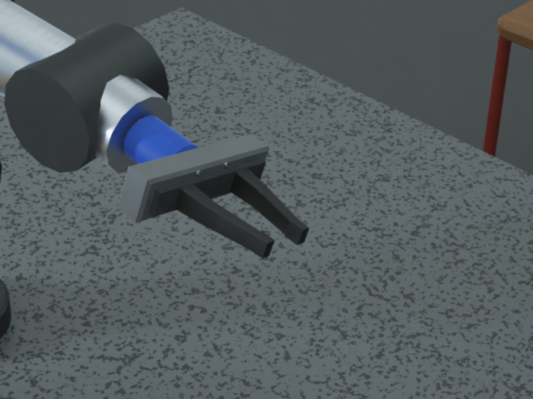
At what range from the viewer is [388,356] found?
138.8 centimetres

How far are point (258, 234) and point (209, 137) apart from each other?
0.73m

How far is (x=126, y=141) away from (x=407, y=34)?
2.57 metres

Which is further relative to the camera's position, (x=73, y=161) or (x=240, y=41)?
(x=240, y=41)

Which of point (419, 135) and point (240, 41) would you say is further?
point (240, 41)

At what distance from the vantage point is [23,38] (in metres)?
1.13

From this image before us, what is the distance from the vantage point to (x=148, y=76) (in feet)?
3.75

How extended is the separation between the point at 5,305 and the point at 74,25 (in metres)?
2.29

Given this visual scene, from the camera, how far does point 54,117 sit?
1.11 meters

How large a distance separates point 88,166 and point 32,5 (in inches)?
83.30

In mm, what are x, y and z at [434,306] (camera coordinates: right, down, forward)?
(189, 120, 1458)

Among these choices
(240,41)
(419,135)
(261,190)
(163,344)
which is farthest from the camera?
(240,41)

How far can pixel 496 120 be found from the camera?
2769 millimetres

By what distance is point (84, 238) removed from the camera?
5.083 feet

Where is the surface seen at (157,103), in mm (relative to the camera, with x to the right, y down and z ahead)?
(-94, -83, 1117)

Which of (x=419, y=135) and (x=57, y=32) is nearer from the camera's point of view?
(x=57, y=32)

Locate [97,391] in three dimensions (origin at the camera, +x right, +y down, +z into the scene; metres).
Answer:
(-0.174, 0.198, 1.333)

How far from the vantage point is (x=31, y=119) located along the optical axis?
1130 millimetres

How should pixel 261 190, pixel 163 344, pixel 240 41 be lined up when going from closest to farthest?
pixel 261 190
pixel 163 344
pixel 240 41

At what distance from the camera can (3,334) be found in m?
1.40

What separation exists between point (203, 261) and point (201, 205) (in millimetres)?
485

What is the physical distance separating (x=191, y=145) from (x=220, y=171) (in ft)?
0.11

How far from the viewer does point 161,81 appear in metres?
1.16
